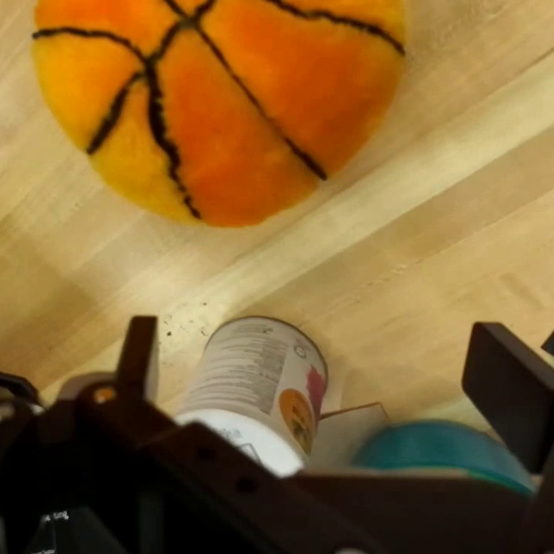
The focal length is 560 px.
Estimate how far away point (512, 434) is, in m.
0.136
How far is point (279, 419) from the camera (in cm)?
25.9
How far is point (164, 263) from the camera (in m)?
0.332
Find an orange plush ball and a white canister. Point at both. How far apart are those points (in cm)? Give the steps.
Orange plush ball: at (219, 97), depth ~ 17.6 cm
White canister: at (253, 397), depth ~ 26.4 cm
Offset in the image plane ~ 11.4 cm
Depth offset = 26.4 - 17.6 = 8.8 cm
Total distance = sqrt(offset in the image plane**2 + depth offset**2) = sqrt(11.4**2 + 8.8**2) = 14.4 cm
